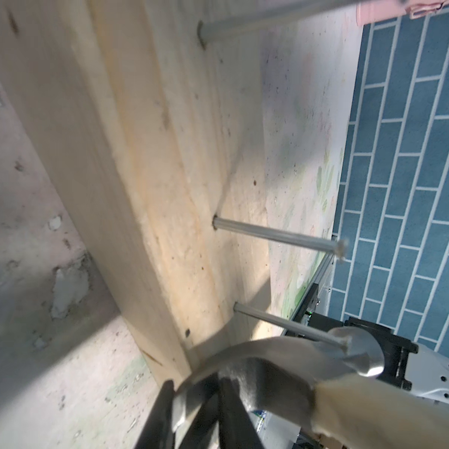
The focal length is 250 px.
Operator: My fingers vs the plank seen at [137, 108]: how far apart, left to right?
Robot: 1.4 cm to the left
